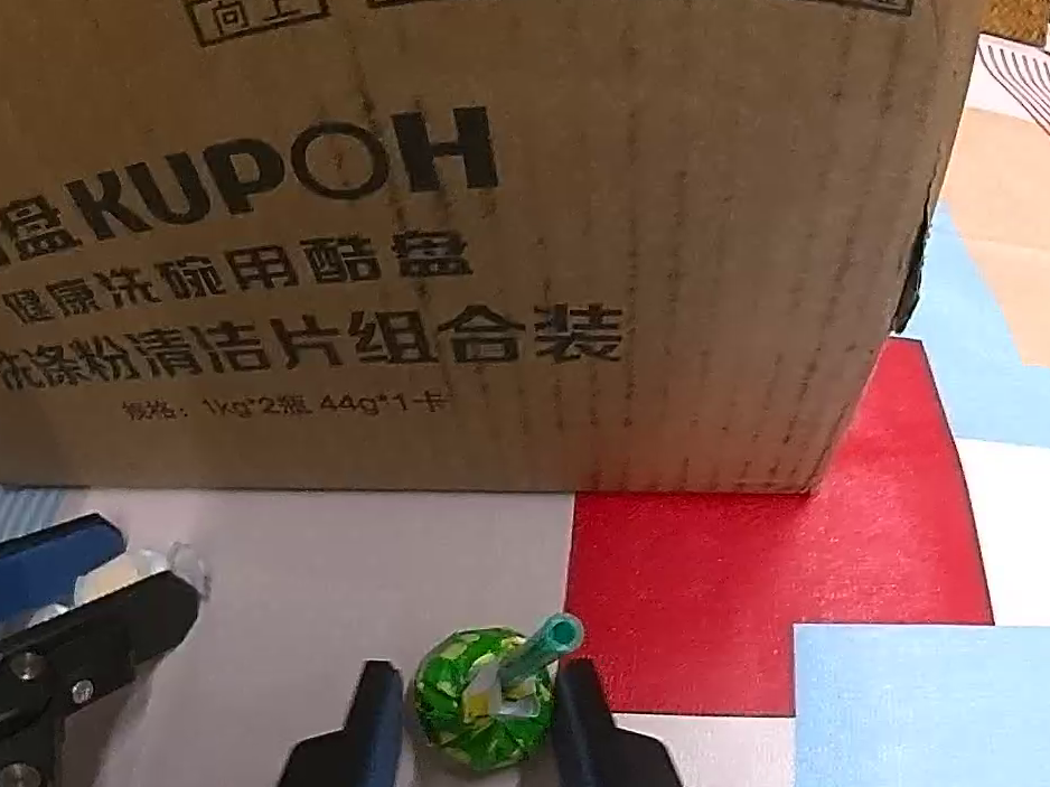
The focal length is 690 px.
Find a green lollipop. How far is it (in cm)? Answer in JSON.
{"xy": [481, 691], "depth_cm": 11.0}
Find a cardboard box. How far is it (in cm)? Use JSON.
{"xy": [313, 104], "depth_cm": 7.3}
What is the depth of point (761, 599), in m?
0.13
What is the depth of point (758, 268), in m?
0.09
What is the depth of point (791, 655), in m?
0.12
